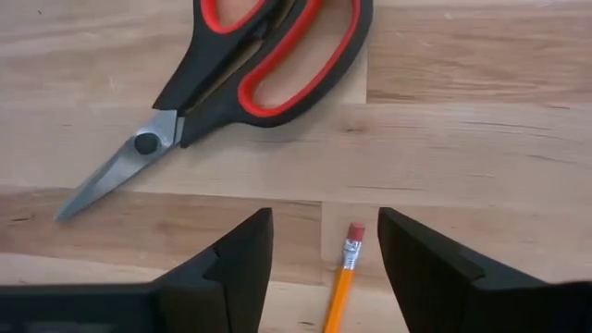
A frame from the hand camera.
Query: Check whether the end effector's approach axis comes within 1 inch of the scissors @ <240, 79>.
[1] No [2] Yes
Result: 1
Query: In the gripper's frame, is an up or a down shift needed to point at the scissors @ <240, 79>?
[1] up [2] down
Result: 1
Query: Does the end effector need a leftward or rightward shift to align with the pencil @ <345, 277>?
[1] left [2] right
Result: 2
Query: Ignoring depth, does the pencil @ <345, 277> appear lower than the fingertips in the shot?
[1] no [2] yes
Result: 2
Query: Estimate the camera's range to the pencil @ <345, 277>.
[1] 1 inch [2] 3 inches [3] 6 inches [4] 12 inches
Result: 3
